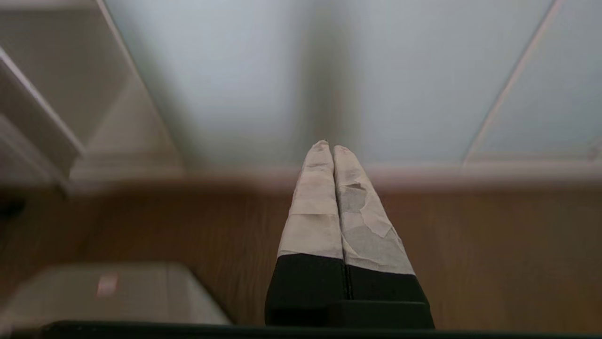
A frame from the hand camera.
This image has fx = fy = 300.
I want to know how far the surface at (226,152) is from the camera. (in centimetres)
around 81.7 cm
I want to know how far the surface at (453,298) is from the camera. (in centimetres)
around 74.3 cm
I want to know how far the surface at (76,216) is from the camera. (in centimetres)
around 87.1 cm
I want to know how far the surface at (231,25) is from the camera. (in centimetres)
around 55.2 cm
I want to know how far the surface at (255,150) is from the camera. (in centimetres)
around 81.0 cm
